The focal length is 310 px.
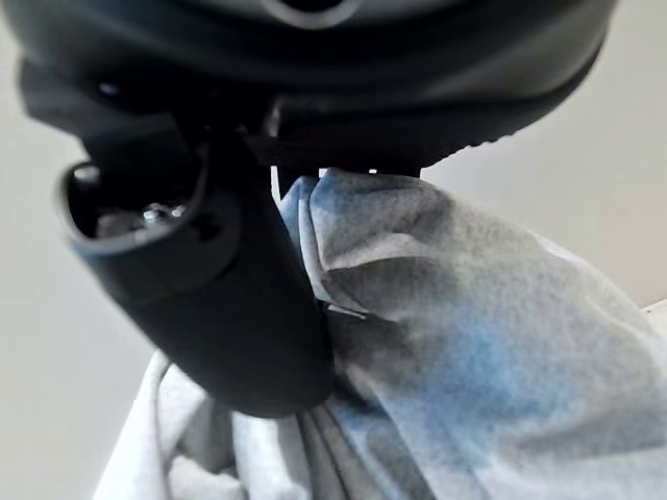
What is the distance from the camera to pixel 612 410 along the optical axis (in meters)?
0.067

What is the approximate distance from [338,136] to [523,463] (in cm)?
8.3

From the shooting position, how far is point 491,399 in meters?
0.075

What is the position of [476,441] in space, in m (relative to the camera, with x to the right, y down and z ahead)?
(0.034, 0.043, 0.075)

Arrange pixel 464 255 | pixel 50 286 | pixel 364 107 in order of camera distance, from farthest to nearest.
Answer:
1. pixel 50 286
2. pixel 464 255
3. pixel 364 107

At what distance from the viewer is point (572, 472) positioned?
68 millimetres

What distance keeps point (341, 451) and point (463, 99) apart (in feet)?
0.301

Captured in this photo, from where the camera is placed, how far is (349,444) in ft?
0.287

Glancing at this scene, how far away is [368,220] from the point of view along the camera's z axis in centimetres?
8.6

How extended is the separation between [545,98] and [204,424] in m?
0.118

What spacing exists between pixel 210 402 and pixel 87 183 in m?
0.065

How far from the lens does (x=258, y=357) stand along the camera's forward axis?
0.069 m

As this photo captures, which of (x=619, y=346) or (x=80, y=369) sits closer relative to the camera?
(x=619, y=346)

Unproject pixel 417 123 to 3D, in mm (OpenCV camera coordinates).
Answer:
(18, -29, 65)

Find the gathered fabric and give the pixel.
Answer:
(469,343)

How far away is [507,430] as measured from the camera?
73mm

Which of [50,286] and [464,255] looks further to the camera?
[50,286]

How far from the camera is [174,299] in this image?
0.058 meters
